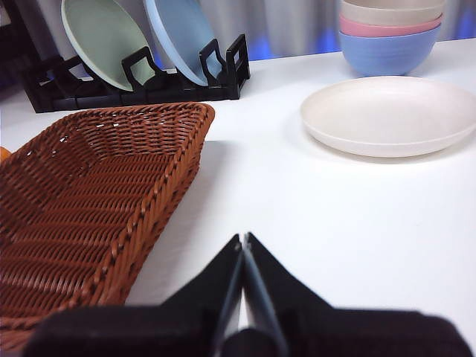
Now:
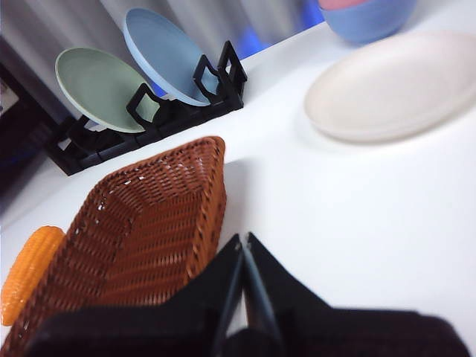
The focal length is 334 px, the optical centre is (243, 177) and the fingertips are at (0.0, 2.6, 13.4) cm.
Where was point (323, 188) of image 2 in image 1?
[301, 185]
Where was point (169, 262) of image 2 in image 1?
[114, 210]
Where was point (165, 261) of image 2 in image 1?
[111, 208]
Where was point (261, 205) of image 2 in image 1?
[232, 184]
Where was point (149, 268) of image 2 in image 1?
[92, 211]
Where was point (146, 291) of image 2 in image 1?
[84, 230]
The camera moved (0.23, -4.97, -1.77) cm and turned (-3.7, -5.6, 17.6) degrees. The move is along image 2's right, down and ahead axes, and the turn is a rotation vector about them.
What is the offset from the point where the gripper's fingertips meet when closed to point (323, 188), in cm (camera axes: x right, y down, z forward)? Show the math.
In image 1: (301, 185)
Lens distortion: small
Corrected for the turn = (301, 185) rotated by (3.7, 5.6, -17.6) degrees = (331, 140)
Parallax in y = 140 - 188 = -48 px
Pixels from centre = 140 - 177 = -37 px
Depth = (focal length * move down - pixels from centre * move ahead) / parallax = (334 * (-4.97) - (-37) * (-1.77)) / (-48) = (-1659.98 - 65.49) / (-48) = -1725.47 / (-48) = 35.9 cm
Right of the camera = (x - centre x) * depth / focal length = (323 - 243) * 35.9 / 334 = 8.6 cm
Down from the camera = (y - centre y) * depth / focal length = (188 - 177) * 35.9 / 334 = 1.2 cm
From the fingertips = (right, down, depth) - fingertips = (8.6, 1.2, 35.9) - (0.0, 2.6, 13.4) = (8.6, -1.4, 22.5) cm
Between the fingers? no
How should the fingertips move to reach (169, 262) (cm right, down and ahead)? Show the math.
In image 1: (114, 210)
Lens distortion: small
Corrected for the turn = (114, 210) rotated by (3.7, 5.6, -17.6) degrees = (163, 219)
Parallax in y = 219 - 262 = -43 px
Pixels from centre = 219 - 177 = 42 px
Depth = (focal length * move down - pixels from centre * move ahead) / parallax = (334 * (-4.97) - 42 * (-1.77)) / (-43) = (-1659.98 - (-74.34)) / (-43) = -1585.64 / (-43) = 36.9 cm
Right of the camera = (x - centre x) * depth / focal length = (169 - 243) * 36.9 / 334 = -8.2 cm
Down from the camera = (y - centre y) * depth / focal length = (262 - 177) * 36.9 / 334 = 9.4 cm
From the fingertips = (right, down, depth) - fingertips = (-8.2, 9.4, 36.9) - (0.0, 2.6, 13.4) = (-8.2, 6.8, 23.5) cm
Between the fingers? no
